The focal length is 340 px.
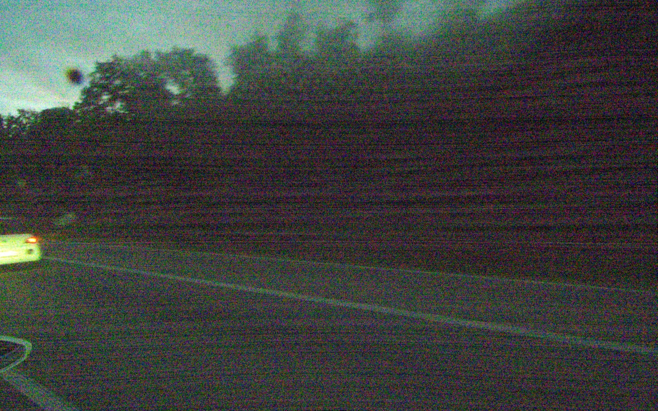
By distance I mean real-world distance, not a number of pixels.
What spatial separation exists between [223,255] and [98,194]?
925 inches

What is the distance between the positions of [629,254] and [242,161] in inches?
692

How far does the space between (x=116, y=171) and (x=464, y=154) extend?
27008mm

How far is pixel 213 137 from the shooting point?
72.1 feet

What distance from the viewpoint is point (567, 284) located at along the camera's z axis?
729 centimetres

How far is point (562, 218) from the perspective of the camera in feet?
36.5

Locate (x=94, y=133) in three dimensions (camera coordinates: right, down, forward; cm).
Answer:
(-2199, -708, 3152)

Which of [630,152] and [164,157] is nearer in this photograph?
[630,152]

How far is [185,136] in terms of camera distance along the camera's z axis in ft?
76.9

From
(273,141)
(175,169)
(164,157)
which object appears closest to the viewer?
(273,141)

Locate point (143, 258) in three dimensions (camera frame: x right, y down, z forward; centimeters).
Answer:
(-640, 155, 1160)

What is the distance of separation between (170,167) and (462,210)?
19.6m

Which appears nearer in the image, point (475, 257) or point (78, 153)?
point (475, 257)

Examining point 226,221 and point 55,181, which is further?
point 55,181

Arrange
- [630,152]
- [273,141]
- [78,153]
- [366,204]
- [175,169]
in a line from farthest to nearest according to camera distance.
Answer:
[78,153] > [175,169] > [273,141] > [366,204] > [630,152]

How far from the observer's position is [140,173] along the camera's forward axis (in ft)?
83.9

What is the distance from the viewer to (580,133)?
37.0 ft

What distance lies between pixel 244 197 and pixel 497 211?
1301 cm

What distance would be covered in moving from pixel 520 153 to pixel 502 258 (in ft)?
14.8

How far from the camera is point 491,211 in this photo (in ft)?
40.5

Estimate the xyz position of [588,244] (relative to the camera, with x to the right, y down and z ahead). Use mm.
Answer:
(6733, 821, 8726)

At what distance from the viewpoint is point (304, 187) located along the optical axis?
17022 millimetres

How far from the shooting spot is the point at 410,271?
29.1 feet
